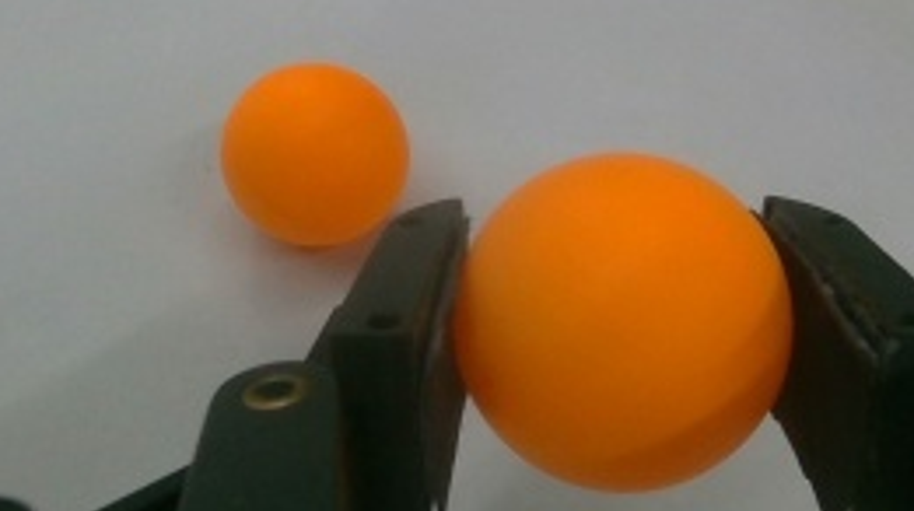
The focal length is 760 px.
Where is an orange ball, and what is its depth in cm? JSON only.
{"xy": [625, 299], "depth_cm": 6.9}
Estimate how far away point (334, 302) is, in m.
0.169
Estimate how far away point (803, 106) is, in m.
0.240
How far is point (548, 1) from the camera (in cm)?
24.7
